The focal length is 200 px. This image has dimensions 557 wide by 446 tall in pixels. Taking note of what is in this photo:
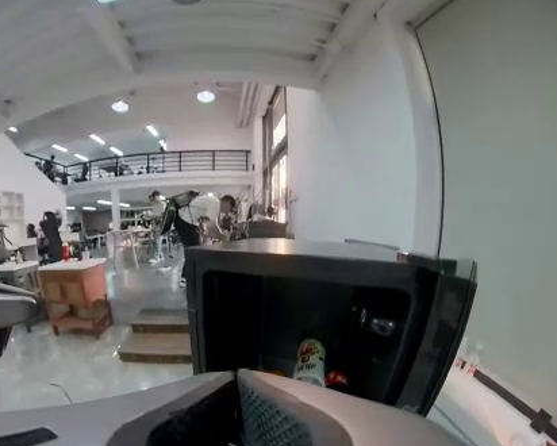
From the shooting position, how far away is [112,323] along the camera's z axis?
169.3 centimetres

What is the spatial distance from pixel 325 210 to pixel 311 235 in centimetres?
46.0

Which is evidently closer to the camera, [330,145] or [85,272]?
[85,272]

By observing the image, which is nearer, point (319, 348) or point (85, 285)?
point (319, 348)

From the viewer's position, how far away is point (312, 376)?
1.339ft

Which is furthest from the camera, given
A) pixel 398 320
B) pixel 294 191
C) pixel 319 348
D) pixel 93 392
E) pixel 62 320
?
pixel 294 191

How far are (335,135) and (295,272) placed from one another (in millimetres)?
2214

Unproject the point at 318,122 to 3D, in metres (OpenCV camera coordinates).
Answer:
(0.518, -1.260, 2.577)

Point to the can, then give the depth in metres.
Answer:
[308,361], 0.464 metres

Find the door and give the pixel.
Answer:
(446, 329)

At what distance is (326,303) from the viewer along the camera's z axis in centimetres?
58.4

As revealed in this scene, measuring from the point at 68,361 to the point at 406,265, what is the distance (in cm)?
244.8

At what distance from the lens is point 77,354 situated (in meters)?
1.07

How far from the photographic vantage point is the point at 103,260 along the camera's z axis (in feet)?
5.68

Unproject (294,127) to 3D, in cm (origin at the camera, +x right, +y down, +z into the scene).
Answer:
(29.2, -160.5, 347.9)

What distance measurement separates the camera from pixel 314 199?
2686 mm

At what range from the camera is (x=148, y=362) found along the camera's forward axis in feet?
4.17

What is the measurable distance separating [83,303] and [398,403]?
8.134 ft

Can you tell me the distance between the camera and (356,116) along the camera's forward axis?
182.2 cm
